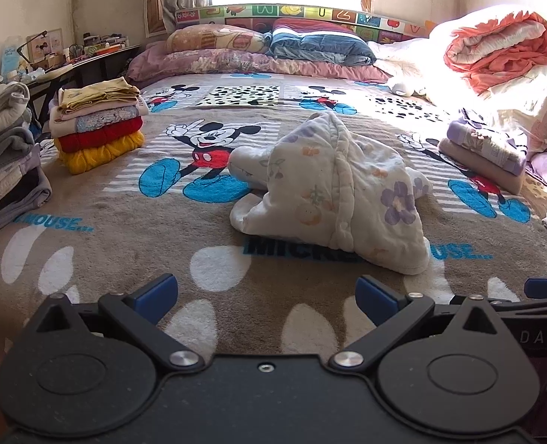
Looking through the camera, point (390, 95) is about 1.01 m away.
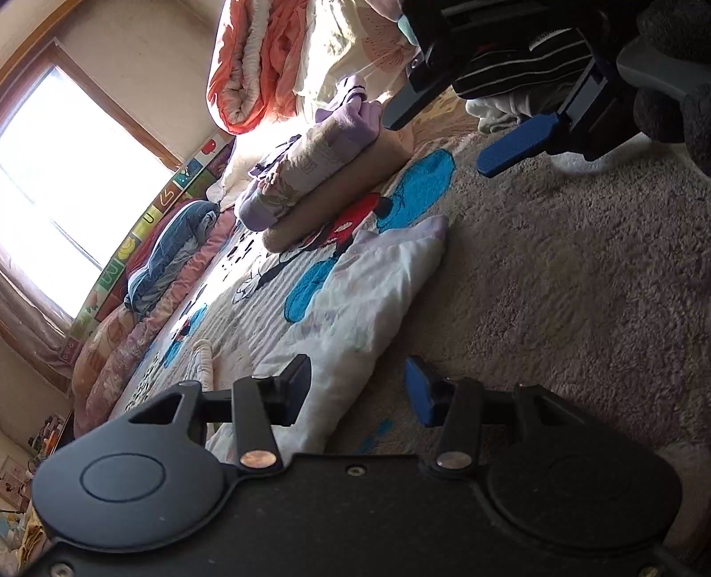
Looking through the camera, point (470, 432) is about 0.07 m away.
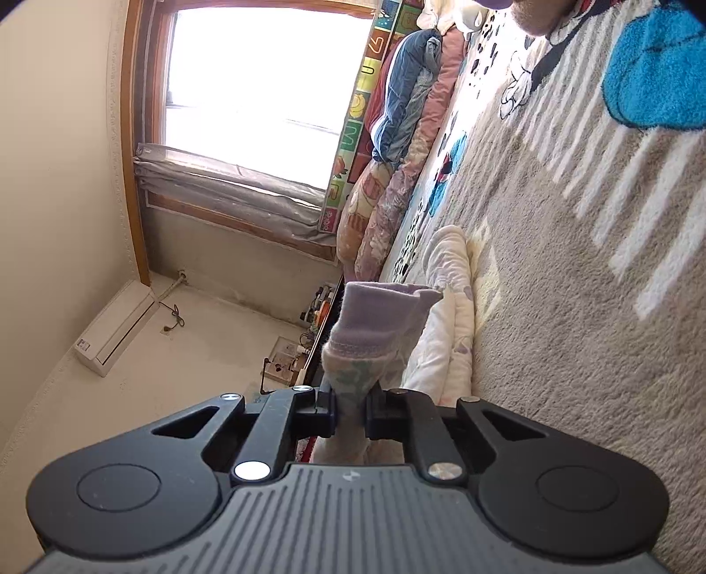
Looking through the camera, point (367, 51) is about 1.24 m away.
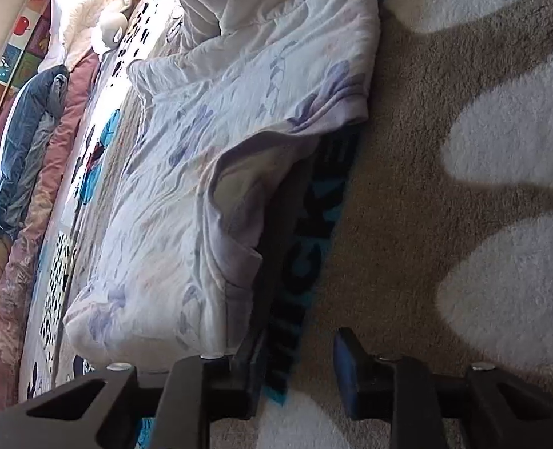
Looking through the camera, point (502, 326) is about 0.13 m away.
